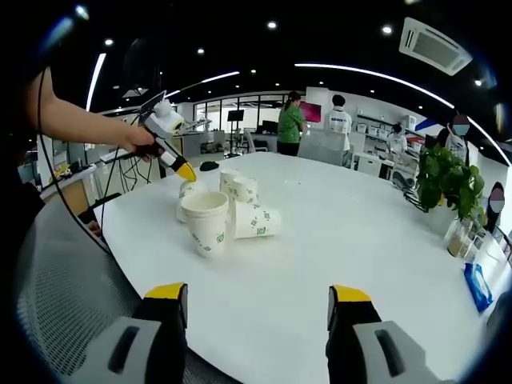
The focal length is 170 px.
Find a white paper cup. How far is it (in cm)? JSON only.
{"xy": [212, 242], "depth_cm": 25.5}
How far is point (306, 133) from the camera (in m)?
1.587
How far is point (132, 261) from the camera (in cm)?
22.6
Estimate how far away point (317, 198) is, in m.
0.507
